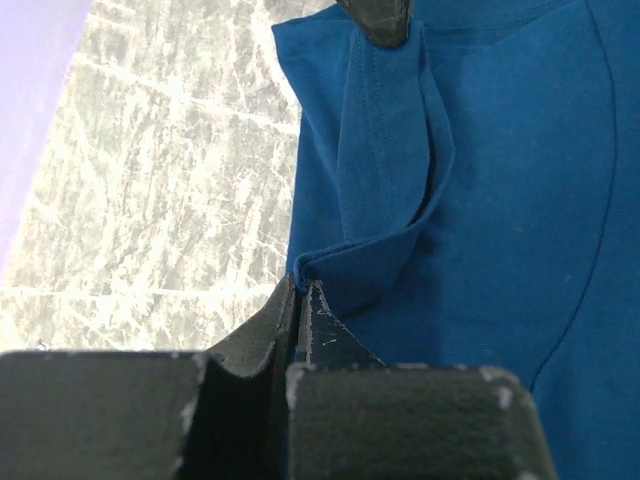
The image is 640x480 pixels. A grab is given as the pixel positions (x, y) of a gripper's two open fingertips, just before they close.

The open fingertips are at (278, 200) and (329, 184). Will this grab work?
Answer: Yes

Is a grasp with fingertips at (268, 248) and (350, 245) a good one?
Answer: No

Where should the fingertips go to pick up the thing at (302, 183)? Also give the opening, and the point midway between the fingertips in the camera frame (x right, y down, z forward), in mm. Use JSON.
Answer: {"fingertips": [[273, 194], [332, 196]], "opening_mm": 41, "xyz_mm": [-10, -29, 240]}

